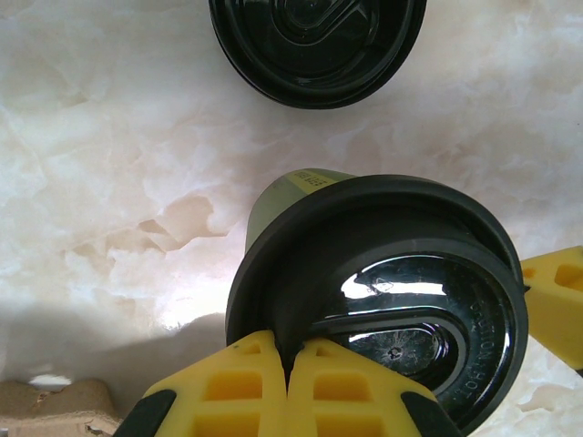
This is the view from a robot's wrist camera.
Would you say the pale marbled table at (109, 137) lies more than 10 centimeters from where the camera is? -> yes
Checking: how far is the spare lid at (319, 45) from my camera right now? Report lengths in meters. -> 0.162 meters
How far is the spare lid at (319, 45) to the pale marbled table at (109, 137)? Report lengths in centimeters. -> 11.0 centimeters
